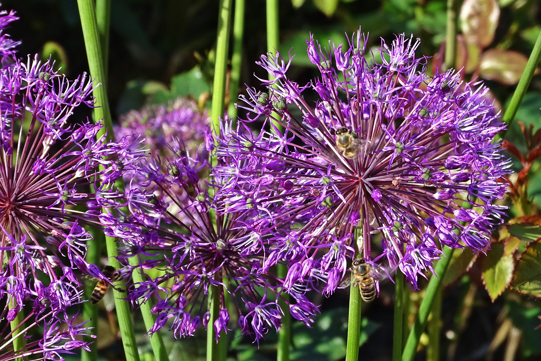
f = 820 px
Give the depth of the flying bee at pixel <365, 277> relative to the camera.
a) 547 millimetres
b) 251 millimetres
b) 251 millimetres
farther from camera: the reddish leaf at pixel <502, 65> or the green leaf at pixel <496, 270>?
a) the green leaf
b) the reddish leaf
b) the reddish leaf
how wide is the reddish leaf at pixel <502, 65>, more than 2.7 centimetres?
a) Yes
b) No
b) No
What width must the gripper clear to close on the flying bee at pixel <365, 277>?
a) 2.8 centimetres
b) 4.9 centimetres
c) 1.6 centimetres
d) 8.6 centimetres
c) 1.6 centimetres
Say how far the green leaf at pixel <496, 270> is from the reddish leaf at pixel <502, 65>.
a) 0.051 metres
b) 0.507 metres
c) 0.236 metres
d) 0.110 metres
d) 0.110 metres
